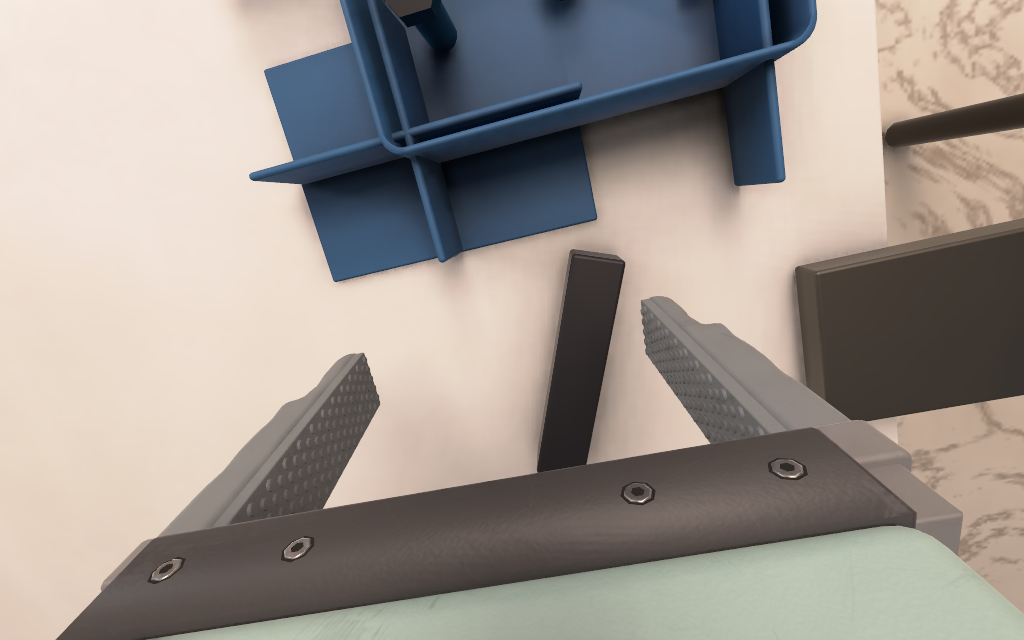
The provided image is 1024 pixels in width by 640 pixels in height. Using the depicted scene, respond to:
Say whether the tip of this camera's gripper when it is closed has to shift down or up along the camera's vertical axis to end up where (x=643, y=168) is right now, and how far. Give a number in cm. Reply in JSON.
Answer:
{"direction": "up", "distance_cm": 9.6}

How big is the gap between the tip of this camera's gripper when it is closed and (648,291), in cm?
11.9

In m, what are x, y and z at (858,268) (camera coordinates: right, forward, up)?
(0.176, 0.233, 0.026)

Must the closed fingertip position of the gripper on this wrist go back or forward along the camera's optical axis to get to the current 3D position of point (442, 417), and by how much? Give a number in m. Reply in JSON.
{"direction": "forward", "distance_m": 0.111}

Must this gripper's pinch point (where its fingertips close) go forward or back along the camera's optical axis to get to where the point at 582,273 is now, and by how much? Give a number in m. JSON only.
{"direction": "forward", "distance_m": 0.053}

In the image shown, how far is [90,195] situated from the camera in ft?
0.910

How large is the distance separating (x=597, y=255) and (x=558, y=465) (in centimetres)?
12.2

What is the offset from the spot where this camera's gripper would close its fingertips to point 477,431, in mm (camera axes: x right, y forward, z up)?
(-20, 112, -58)

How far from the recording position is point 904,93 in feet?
2.938

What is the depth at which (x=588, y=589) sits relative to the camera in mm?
52

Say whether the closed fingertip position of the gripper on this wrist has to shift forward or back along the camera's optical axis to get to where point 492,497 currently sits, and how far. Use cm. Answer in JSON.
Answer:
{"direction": "back", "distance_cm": 11.5}

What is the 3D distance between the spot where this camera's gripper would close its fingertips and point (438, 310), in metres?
0.104

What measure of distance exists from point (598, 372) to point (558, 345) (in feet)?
0.087

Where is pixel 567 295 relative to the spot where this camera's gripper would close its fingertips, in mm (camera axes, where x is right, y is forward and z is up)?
(32, 57, 26)

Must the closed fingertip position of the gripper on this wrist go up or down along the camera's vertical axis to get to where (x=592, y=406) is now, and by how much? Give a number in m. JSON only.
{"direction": "down", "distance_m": 0.035}

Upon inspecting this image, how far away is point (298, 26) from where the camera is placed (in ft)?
0.805

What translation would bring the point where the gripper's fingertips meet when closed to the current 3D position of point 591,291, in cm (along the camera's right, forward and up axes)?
(4.4, 5.5, 2.8)

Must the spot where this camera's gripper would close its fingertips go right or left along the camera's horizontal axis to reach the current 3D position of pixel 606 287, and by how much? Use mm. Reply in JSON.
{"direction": "right", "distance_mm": 52}

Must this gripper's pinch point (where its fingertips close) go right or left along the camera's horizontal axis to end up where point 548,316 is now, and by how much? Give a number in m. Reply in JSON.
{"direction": "right", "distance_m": 0.024}

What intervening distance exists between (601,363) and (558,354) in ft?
0.078
